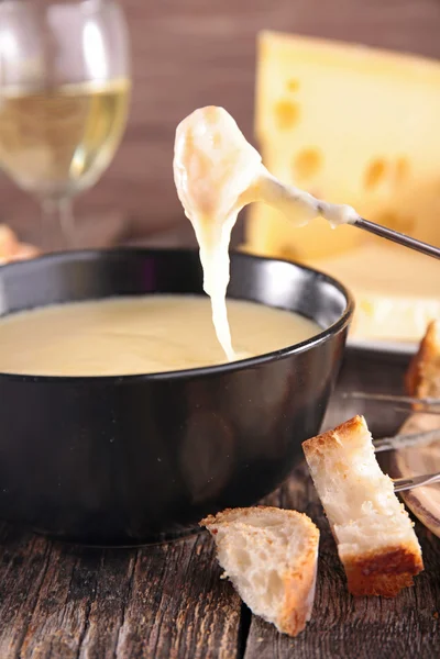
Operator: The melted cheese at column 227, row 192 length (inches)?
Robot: ~3.3 inches
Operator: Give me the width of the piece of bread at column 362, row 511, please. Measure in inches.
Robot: ~0.9 inches
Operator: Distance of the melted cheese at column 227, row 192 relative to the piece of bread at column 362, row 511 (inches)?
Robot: ~4.4 inches
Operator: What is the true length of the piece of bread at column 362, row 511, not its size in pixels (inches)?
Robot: ~2.2 inches
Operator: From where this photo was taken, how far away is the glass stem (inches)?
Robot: ~33.5 inches
